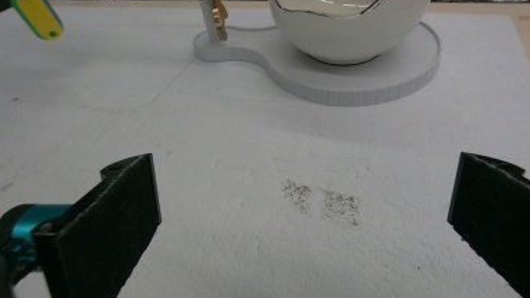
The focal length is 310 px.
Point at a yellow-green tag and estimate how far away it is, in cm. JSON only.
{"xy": [36, 13], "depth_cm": 31.0}
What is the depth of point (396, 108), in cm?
24.9
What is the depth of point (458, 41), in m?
0.307
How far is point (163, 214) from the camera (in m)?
0.201
